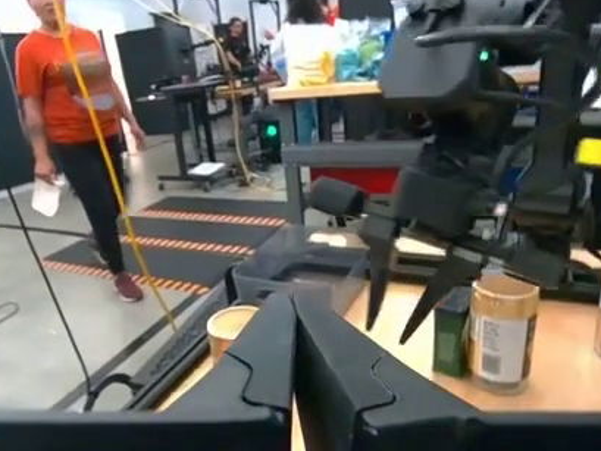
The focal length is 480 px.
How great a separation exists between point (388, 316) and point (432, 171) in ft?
1.089

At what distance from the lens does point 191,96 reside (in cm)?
444.9

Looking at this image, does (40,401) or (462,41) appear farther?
(40,401)

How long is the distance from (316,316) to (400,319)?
571 millimetres

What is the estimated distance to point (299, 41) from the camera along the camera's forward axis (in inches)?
92.75

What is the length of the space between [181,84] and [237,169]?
983mm

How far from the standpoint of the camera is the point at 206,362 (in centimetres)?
56.9

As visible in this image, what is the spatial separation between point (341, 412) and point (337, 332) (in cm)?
1.8

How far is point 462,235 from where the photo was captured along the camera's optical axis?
358 mm

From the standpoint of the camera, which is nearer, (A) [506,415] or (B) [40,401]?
(A) [506,415]

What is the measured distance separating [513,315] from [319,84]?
81.84 inches

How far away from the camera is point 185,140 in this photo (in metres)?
5.167

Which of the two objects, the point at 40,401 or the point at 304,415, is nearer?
the point at 304,415

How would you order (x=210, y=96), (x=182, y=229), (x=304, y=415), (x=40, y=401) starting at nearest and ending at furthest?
(x=304, y=415), (x=40, y=401), (x=182, y=229), (x=210, y=96)

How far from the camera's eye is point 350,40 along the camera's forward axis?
7.921ft

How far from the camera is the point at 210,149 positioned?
488.6cm

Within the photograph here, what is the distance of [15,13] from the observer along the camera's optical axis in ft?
16.535

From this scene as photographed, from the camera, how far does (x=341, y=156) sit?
2.475 meters

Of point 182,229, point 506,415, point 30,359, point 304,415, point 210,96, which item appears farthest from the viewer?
point 210,96

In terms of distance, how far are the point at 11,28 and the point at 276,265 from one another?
5.790 meters

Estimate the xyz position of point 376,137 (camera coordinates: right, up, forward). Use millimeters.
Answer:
(394, 465, 2598)

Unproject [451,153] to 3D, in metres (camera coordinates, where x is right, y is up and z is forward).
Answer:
(0.110, 0.053, 0.367)

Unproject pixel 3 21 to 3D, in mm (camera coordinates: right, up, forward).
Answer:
(-3299, 2281, 4969)
